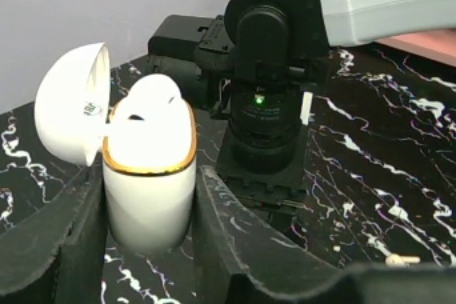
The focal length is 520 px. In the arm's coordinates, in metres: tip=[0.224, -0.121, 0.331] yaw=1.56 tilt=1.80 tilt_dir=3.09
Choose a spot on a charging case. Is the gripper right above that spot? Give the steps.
Charging case: at (146, 142)
Where the gripper would land: (148, 175)
Gap right in the picture: about 0.003 m
Gap up in the picture: about -0.017 m (measured in the arm's xy plane; from this camera angle, the point appears above the landing spot)
Picture right, in the arm's axes = (cos(yaw), sin(yaw)) = (cos(1.56), sin(1.56)) = (0.011, 1.000)
Picture up, in the arm's axes = (-sin(yaw), cos(yaw)) = (-1.000, 0.011)
Move = gap right * picture right + gap up * picture up = 0.003 * (0.011, 1.000) + (-0.017) * (-1.000, 0.011) = (0.017, 0.003) m
Target = tip + move = (0.224, -0.121) + (0.017, 0.003) = (0.241, -0.118) m
Distance to move = sqrt(0.017^2 + 0.003^2) = 0.017 m
Lined up (within 0.02 m)? 0.017 < 0.02, so yes
